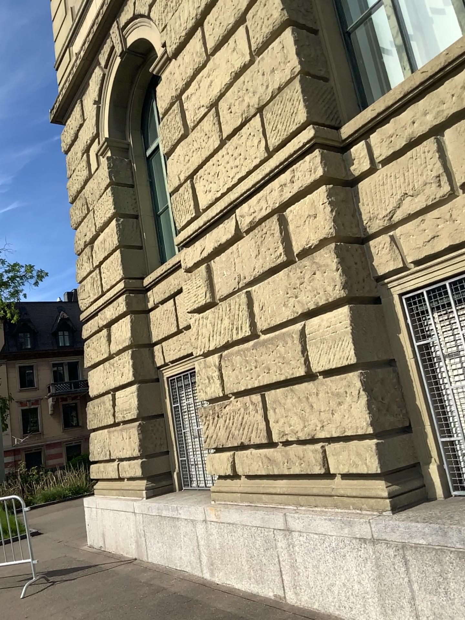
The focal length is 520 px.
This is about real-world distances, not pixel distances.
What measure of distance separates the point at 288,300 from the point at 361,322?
2.38 ft

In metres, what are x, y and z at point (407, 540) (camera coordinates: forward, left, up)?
(3.36, -1.14, -1.54)

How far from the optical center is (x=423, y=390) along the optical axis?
3916 mm

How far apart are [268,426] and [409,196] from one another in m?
2.28

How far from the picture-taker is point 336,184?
4.29 metres

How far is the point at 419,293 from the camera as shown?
3875mm

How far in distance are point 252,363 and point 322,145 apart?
2035 millimetres

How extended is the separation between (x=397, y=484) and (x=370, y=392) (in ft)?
2.17

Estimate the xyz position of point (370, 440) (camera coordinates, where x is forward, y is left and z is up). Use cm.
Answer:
(379, -102, -101)

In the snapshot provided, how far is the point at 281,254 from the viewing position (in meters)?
4.59

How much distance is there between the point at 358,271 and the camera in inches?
159

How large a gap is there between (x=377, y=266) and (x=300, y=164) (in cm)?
116

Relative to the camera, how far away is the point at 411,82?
12.5ft

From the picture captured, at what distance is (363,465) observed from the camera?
379cm

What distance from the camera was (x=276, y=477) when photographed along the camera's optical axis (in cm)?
455

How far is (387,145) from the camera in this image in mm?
4016

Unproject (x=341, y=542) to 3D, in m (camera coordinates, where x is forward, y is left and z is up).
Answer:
(3.77, -0.80, -1.74)
